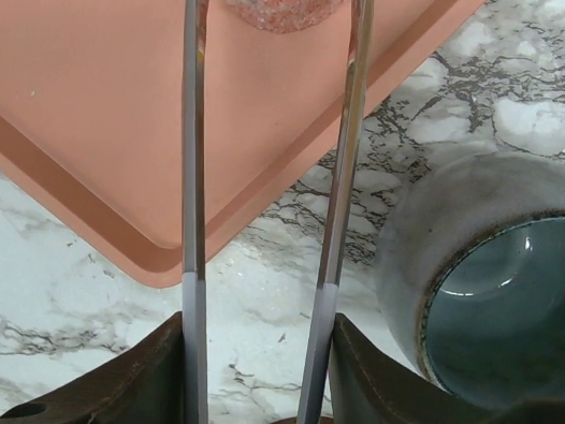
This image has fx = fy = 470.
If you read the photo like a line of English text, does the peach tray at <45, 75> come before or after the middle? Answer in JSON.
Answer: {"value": "before"}
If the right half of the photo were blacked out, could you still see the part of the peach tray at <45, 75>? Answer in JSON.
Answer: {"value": "yes"}
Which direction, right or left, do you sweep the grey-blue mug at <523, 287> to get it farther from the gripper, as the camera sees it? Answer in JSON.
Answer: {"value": "right"}
